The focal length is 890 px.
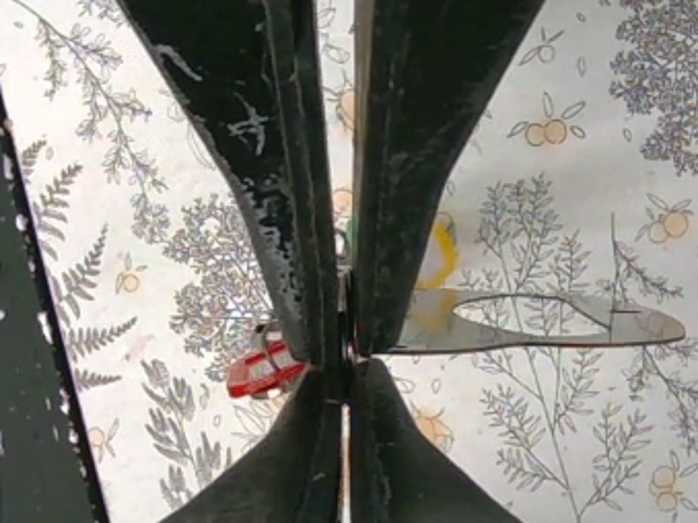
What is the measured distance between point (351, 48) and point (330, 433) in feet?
0.939

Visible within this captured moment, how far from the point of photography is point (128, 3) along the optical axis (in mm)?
83

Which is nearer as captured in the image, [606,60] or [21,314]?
[606,60]

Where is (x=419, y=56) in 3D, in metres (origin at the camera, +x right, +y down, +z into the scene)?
(0.007, -0.021, 0.090)

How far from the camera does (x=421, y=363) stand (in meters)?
0.380

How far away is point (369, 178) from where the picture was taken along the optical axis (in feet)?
0.345

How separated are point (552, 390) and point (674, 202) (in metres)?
0.091

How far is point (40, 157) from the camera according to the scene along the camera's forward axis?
15.61 inches

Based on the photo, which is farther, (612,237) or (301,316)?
(612,237)

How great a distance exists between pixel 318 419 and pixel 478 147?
27.2 cm

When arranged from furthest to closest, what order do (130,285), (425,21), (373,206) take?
(130,285) → (373,206) → (425,21)

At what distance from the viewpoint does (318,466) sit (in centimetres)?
9.5

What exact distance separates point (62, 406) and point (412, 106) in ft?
1.145

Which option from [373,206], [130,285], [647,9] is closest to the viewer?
[373,206]

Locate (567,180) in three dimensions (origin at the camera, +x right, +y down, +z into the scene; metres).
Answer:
(0.089, -0.033, 0.364)

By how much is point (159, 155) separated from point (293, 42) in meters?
0.307

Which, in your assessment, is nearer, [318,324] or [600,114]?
[318,324]

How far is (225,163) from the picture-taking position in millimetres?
101

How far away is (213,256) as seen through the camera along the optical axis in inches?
15.31

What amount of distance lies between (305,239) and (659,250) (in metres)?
0.282

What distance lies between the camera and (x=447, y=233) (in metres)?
0.374

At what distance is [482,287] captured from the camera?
0.374 m

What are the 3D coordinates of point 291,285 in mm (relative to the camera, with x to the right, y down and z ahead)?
(-8, 3, 119)
